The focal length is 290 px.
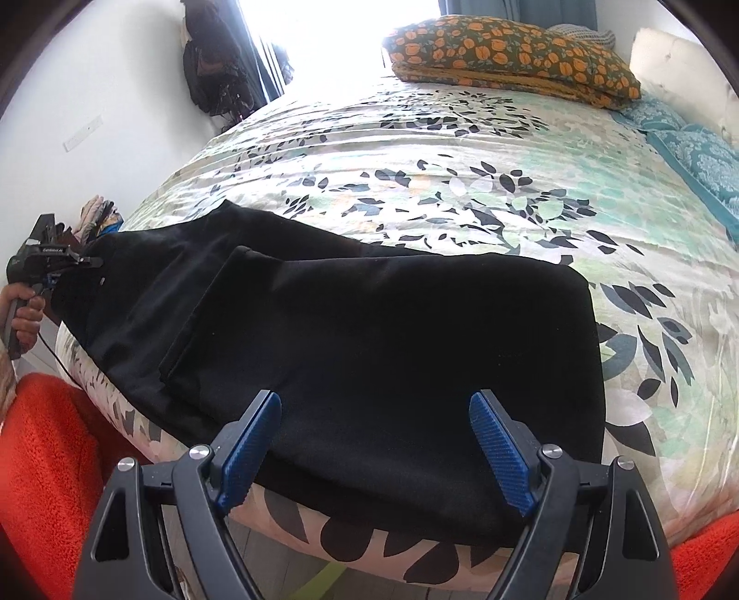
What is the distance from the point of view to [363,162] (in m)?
0.365

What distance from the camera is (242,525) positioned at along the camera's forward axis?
14.2cm

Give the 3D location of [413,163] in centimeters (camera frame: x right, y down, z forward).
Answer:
(5.3, -21.0, 34.4)

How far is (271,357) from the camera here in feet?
0.562

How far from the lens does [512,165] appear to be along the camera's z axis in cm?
32.5

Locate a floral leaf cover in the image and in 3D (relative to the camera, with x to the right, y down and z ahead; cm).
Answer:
[462, 153], at (13.1, -24.3, 35.4)

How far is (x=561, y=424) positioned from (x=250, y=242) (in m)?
0.276

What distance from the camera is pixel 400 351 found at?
0.156 metres

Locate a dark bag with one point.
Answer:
[208, 69]

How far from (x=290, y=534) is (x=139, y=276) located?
33.0 centimetres

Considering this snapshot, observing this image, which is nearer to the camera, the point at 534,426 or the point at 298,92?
the point at 534,426

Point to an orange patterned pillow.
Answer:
(513, 56)

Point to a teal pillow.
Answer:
(693, 143)

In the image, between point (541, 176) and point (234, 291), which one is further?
point (541, 176)

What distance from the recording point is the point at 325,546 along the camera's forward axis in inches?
4.86

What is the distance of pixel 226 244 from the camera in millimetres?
250

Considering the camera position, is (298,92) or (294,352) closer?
(294,352)

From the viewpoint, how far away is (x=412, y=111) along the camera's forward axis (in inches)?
20.35

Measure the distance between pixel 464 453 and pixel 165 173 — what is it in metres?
2.501

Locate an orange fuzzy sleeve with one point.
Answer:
(42,466)

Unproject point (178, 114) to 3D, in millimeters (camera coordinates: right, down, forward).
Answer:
(-1588, -1655, 1443)

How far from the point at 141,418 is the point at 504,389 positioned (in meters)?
0.273
